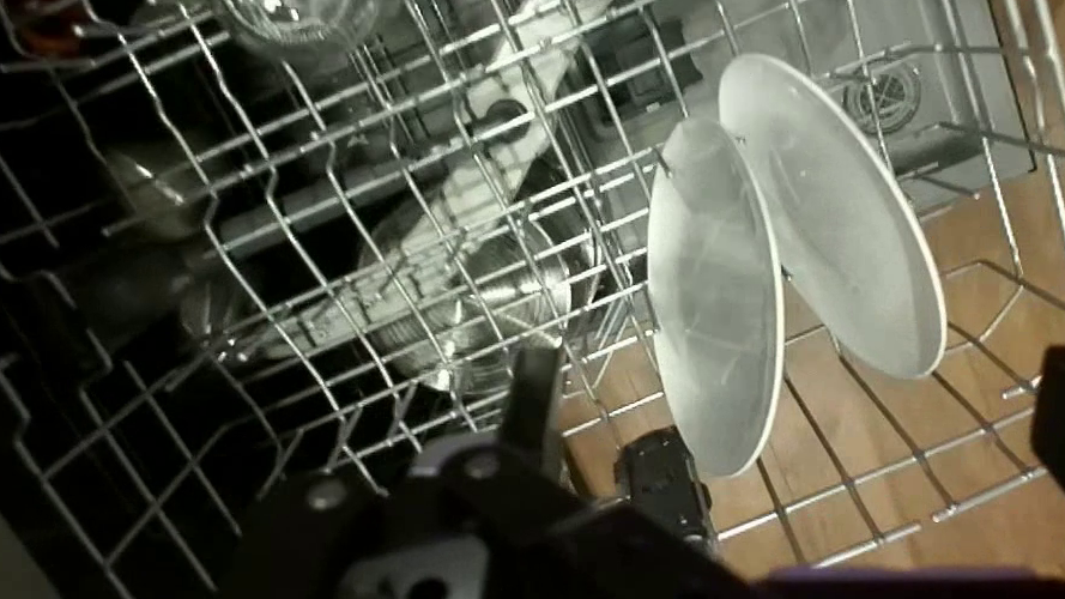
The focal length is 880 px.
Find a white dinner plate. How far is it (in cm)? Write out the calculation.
Location: (855, 253)
Endpoints: (757, 55), (917, 377)
Size in the image = sqrt((917 - 757)**2 + (377 - 55)**2) = 360 px
Actual size ~ 18.8 cm
Depth = focal length * actual size / size in the image = 880 * 18.8 / 360 = 46.0 cm
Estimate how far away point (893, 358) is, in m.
0.49
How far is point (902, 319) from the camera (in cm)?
46.3
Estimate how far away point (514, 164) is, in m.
0.58
